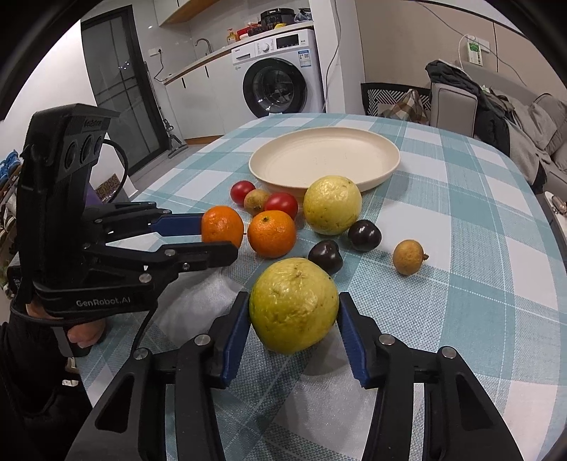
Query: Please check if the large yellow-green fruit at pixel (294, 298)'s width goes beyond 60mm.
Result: no
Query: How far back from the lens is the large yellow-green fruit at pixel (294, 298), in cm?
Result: Approximately 9.9cm.
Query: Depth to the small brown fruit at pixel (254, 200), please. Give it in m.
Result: The small brown fruit at pixel (254, 200) sits about 0.219m away.
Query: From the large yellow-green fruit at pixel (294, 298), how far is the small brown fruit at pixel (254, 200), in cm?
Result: That's roughly 14.4cm.
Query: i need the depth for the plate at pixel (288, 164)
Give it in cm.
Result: It's 31.0cm away.
